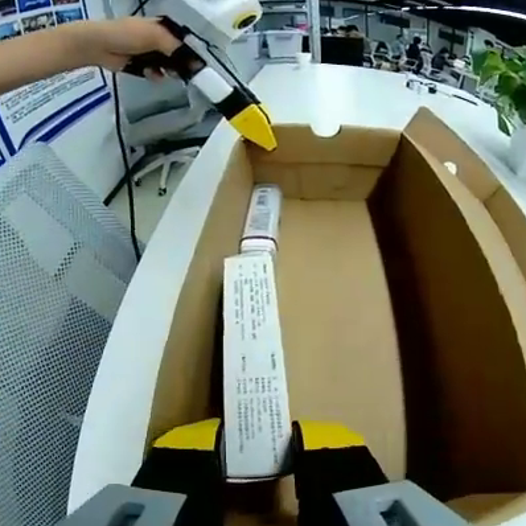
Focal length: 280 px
The white printed soft tube is fixed in place. Closer to the camera or farther from it: which way does the box at (255, 413) have to go to reach it?
=> farther
Which direction in the image, down or up, should the white printed soft tube be moved toward the box at (255, 413)?
=> down
Is the box at (255, 413) too wide for the fingers, given they open to 1 centimetre?
=> yes
